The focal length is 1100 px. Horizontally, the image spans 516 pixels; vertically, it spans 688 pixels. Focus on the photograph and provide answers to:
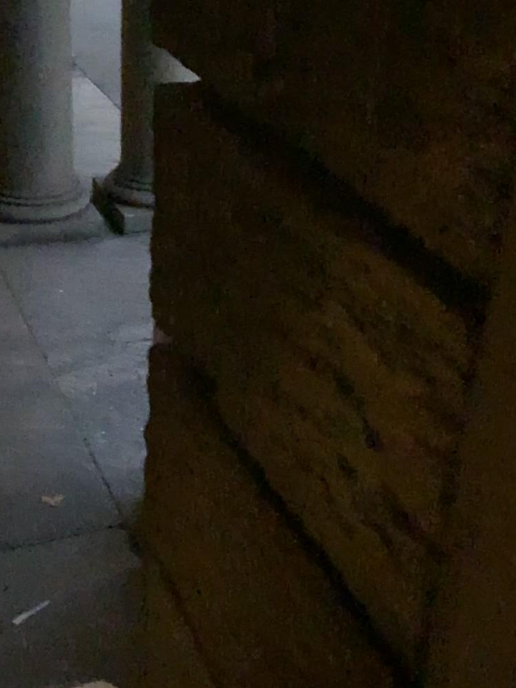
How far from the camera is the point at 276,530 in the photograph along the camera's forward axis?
63.0 inches

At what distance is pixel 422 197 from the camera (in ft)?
3.63

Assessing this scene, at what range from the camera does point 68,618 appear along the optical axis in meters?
3.07

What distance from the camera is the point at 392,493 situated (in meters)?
1.27

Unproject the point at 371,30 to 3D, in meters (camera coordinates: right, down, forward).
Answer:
(0.12, -0.33, 1.15)

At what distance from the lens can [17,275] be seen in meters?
4.93

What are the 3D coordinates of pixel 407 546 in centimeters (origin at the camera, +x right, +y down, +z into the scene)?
(17, 22, 124)

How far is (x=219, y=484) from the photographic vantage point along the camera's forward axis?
1.79m

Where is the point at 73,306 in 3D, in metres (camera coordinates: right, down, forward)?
(-0.79, -0.16, 4.69)

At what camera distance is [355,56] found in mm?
1190

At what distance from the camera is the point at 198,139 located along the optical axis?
1.69 m

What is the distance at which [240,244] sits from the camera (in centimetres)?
159
